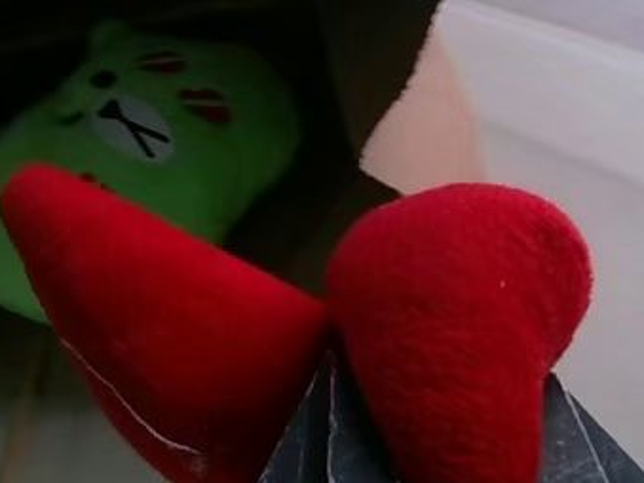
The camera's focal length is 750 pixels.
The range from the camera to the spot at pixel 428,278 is 7 centimeters.
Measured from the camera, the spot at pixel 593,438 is 7 centimeters away.
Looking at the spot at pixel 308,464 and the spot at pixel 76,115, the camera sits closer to the spot at pixel 308,464.
